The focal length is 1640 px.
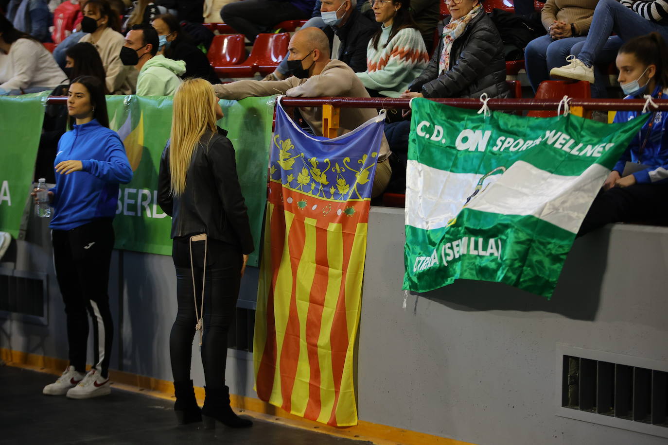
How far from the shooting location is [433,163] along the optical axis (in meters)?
8.64

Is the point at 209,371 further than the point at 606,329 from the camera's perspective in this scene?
Yes

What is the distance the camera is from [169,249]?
11164mm

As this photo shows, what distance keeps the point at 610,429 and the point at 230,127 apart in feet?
12.2

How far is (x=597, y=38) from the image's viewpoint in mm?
10906

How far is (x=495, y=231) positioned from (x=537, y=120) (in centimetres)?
61

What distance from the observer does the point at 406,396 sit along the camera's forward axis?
919cm

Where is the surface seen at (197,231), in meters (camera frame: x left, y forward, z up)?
(0.79, 9.52, -0.06)

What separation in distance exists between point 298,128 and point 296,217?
538 millimetres

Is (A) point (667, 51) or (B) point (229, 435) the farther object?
(B) point (229, 435)

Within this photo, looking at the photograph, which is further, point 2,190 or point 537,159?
point 2,190

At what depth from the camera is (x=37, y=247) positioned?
12.8 meters

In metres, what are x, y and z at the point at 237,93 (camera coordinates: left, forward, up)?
(0.61, 10.40, 0.82)

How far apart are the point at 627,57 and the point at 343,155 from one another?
80.2 inches

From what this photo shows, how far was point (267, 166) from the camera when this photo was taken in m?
10.2

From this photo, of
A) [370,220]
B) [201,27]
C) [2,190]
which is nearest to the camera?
[370,220]

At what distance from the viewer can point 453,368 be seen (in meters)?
8.79

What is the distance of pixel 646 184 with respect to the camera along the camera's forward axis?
25.8 ft

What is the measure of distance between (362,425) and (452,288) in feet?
4.23

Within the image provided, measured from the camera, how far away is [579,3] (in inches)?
483

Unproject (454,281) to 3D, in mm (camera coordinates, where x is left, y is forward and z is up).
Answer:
(-622, 8484, -303)

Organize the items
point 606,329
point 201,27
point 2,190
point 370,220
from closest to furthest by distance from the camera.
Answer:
point 606,329
point 370,220
point 2,190
point 201,27

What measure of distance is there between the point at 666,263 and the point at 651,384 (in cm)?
62
